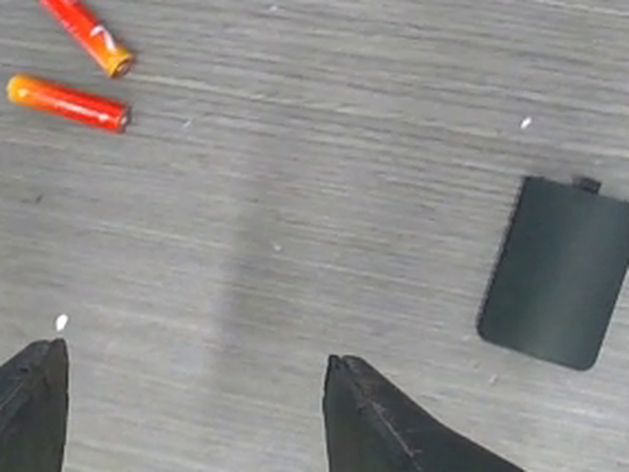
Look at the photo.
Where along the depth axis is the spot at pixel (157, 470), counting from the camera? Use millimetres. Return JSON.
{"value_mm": 299}
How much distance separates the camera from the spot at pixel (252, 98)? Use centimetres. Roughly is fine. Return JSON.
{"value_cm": 30}
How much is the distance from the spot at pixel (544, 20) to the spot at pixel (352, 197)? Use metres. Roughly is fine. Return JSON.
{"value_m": 0.08}
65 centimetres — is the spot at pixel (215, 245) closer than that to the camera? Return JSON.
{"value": true}
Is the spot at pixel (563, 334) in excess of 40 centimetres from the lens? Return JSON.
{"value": false}
